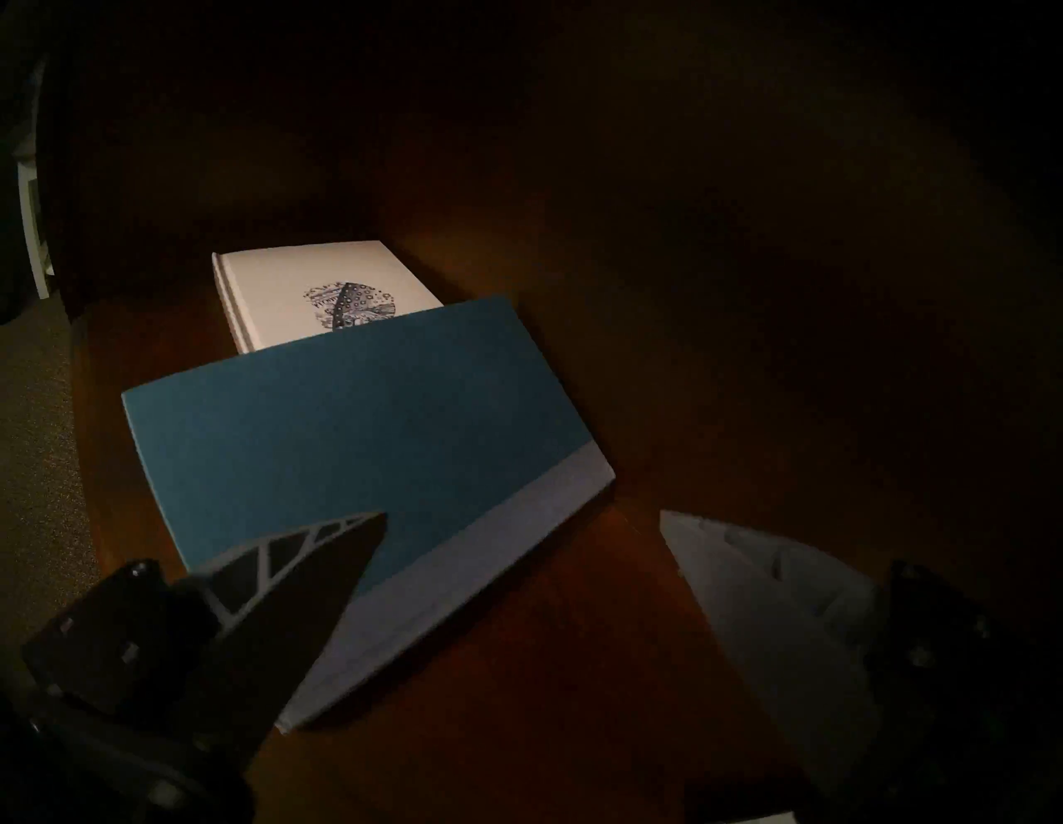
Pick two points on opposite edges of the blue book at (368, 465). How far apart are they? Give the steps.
True size ≈ 16.4 cm
Opposite edges: (295, 341), (453, 610)
Size in pixels = √((453 - 295)² + (610 - 341)²) = 312 px
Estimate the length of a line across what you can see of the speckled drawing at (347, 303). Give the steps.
True size ≈ 6.3 cm
Opposite edges: (315, 310), (390, 295)
Size in pixels = √((390 - 315)² + (310 - 295)²) = 76 px
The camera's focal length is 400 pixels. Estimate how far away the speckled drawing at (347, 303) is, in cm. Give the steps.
Distance = focal length × true size / size in pixels = 400 × 6.3 / 76 = 33.2 cm
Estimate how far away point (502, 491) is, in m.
0.24
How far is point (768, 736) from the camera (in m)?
0.21
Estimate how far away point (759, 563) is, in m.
0.08
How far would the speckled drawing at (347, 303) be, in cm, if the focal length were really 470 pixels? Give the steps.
Distance = focal length × true size / size in pixels = 470 × 6.3 / 76 = 39.0 cm
